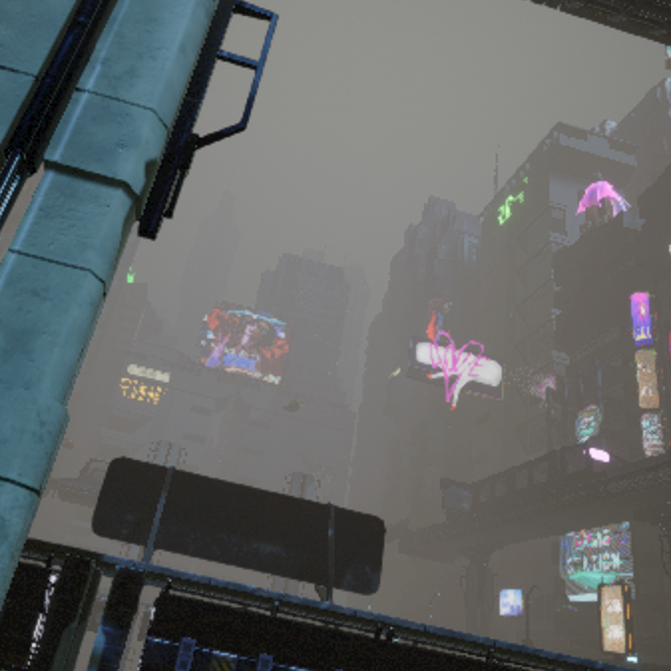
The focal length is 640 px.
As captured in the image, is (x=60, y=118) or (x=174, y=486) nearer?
(x=60, y=118)

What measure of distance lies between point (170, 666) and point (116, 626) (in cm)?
110

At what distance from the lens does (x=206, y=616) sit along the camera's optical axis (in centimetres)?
1092

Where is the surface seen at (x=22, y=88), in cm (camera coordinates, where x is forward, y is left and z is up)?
(561, 295, 233)

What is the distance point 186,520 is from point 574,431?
5723 centimetres

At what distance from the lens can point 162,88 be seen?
606 cm

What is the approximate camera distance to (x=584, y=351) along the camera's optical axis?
69000 millimetres

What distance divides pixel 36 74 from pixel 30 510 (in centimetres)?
398

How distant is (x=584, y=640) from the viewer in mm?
59109

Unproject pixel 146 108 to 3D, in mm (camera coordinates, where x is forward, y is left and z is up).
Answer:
(5904, 1851, 2211)

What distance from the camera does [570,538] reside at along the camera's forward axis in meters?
61.4

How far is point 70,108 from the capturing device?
18.6 feet

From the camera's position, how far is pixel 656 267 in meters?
58.7

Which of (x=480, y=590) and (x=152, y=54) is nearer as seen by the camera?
(x=152, y=54)

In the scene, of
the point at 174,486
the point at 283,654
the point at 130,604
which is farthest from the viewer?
the point at 174,486

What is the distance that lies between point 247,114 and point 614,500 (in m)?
42.8

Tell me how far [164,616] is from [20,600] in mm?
2495

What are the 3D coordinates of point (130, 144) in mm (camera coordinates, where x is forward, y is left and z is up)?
(5703, 1934, 1797)

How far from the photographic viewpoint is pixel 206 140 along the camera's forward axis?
637 centimetres

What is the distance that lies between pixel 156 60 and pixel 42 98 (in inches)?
49.7

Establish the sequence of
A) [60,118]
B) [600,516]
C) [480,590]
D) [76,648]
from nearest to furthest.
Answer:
[60,118] < [76,648] < [600,516] < [480,590]

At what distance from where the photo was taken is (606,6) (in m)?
17.7

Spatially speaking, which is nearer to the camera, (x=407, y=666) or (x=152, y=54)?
(x=152, y=54)
